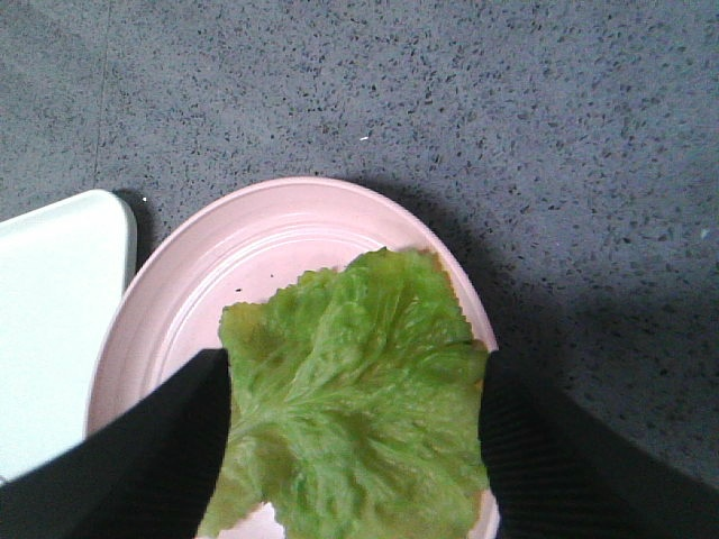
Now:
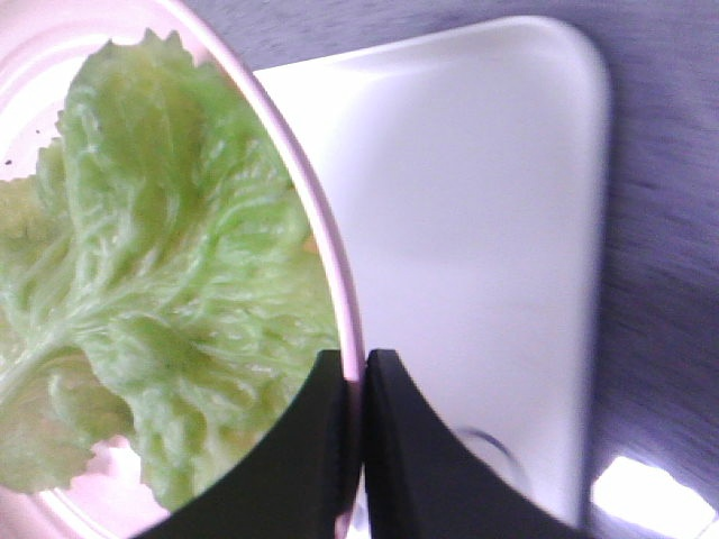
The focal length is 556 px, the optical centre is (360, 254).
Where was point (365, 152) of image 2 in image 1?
[5, 292]
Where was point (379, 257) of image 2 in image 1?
[15, 368]
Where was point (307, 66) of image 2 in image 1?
out of view
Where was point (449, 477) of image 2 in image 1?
on the gripper
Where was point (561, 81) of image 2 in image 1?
[108, 223]
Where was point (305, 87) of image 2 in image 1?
out of view
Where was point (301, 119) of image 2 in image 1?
out of view
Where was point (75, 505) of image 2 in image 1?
out of view
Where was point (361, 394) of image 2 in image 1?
on the gripper
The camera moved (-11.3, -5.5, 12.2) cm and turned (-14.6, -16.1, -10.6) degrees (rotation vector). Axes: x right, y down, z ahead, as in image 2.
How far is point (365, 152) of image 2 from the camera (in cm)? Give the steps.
Same point in image 1: (5, 292)
Lens distortion: small
With the camera's turn undone = (5, 292) rotated by (14.6, 16.1, 10.6) degrees = (201, 106)
Shift in x = 201 − 365 = -164 px
Pixels from centre = 201 − 360 = -159 px
Depth = (focal length × move right − pixels from centre × move ahead) / shift = (556 × (-11.3) − (-159) × 12.2) / (-164) = (-6282.8 − (-1939.8)) / (-164) = -4343 / (-164) = 26.5 cm
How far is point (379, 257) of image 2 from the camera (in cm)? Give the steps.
Same point in image 1: (15, 368)
Lens distortion: small
With the camera's turn undone = (15, 368) rotated by (14.6, 16.1, 10.6) degrees = (204, 176)
Shift in x = 204 − 379 = -175 px
Pixels from centre = 204 − 360 = -156 px
Depth = (focal length × move right − pixels from centre × move ahead) / shift = (556 × (-11.3) − (-156) × 12.2) / (-175) = (-6282.8 − (-1903.2)) / (-175) = -4379.6 / (-175) = 25.0 cm
